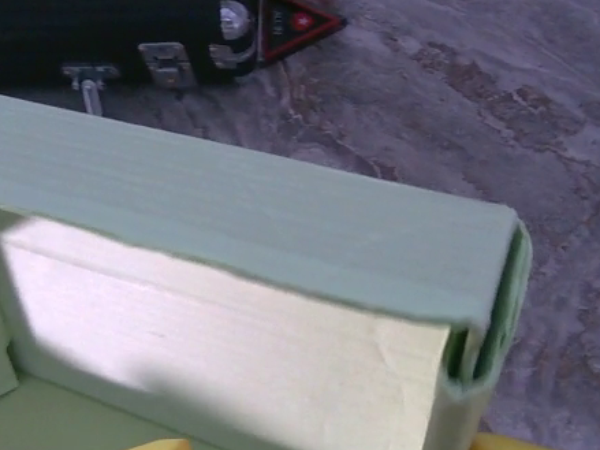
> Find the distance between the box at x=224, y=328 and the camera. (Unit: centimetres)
12.8cm
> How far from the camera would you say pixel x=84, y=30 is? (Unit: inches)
12.6in
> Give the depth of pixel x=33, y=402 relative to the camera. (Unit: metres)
0.162m
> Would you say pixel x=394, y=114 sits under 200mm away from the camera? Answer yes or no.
No
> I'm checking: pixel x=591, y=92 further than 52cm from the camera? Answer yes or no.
No
